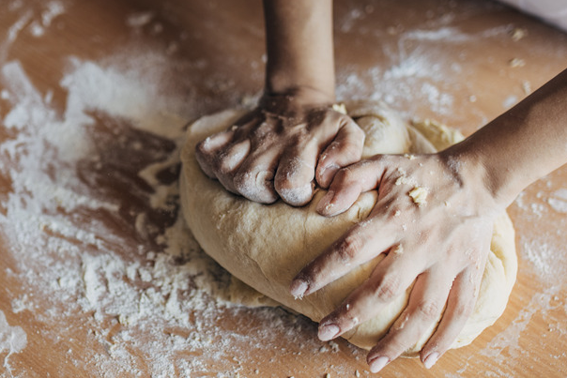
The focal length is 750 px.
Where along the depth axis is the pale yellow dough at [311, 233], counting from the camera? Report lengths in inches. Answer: 22.8 in
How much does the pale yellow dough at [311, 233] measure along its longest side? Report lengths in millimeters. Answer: 270 mm
